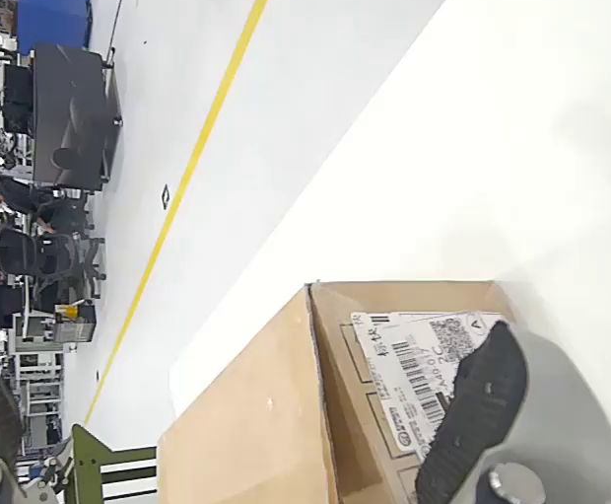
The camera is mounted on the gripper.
the spot at pixel (258, 229) distance to camera ... 1.7 metres.
the spot at pixel (201, 164) distance to camera ... 2.2 metres.
the spot at pixel (324, 106) distance to camera ... 1.4 metres.
the spot at pixel (419, 218) distance to camera ... 0.4 metres.
the spot at pixel (548, 335) distance to camera ... 0.3 metres.
the spot at pixel (571, 235) distance to camera ... 0.3 metres.
3D dist the spot at pixel (548, 335) to the spot at pixel (324, 106) ... 1.2 metres.
